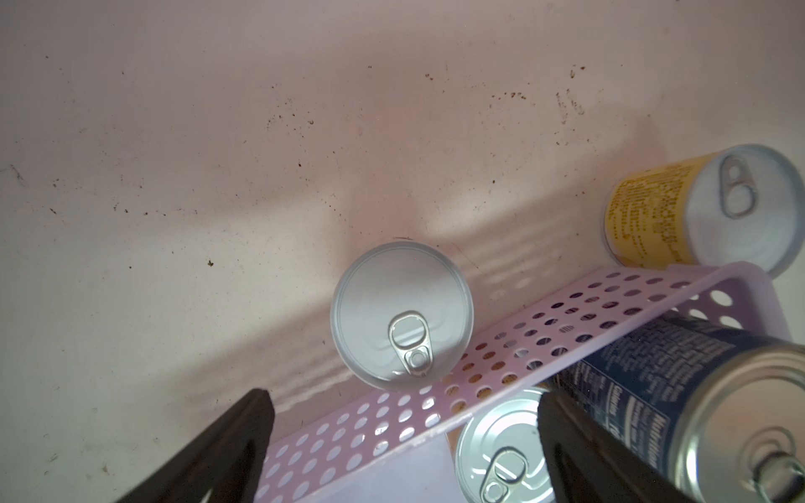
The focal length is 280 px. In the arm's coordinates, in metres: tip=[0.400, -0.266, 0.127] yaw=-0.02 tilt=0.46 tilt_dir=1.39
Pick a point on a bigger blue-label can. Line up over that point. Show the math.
Bigger blue-label can: at (675, 388)
Going straight down, the gripper lands at: (396, 347)
Error right in the picture ≈ 0.108 m
Error up in the picture ≈ -0.004 m
Picture right, in the arm's axes = (cos(yaw), sin(yaw)) = (cos(-0.02), sin(-0.02)) = (1.000, -0.020)
Picture up, in the arm's axes = (-sin(yaw), cos(yaw)) = (0.020, 1.000)
Move = error right · picture right + error up · picture up = 0.108 · (1.000, -0.020) + (-0.004) · (0.020, 1.000) = (0.108, -0.006) m
Goal = tip + move = (0.400, -0.266) + (0.108, -0.006) = (0.508, -0.272) m
Length of the move = √(0.108² + (-0.006)²) = 0.108 m
Lined up to begin with (within 0.02 m)? 0.108 ≥ 0.02, so no
